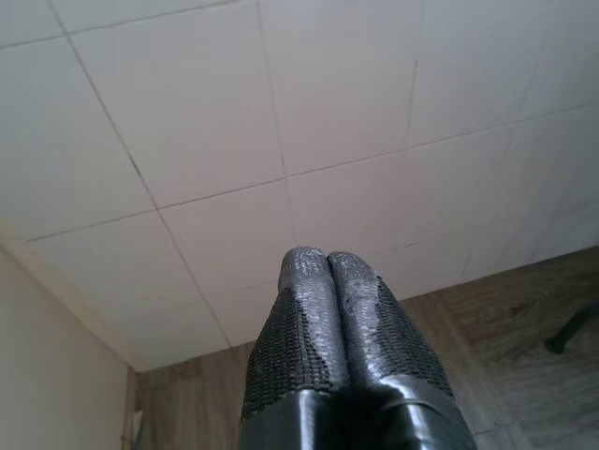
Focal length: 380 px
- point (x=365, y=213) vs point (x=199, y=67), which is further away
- Point (x=365, y=213).
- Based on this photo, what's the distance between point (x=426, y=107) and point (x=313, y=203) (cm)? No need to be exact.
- Around 22 cm.
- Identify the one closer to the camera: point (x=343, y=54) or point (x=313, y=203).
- Point (x=343, y=54).
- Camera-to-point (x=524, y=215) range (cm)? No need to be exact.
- Around 79 cm.
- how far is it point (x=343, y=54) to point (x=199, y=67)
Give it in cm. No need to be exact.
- Around 17 cm.
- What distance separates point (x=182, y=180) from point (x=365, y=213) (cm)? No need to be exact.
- Around 30 cm.
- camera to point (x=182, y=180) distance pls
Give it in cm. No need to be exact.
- Around 52 cm.
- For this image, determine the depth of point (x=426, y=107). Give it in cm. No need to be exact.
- Around 53 cm.
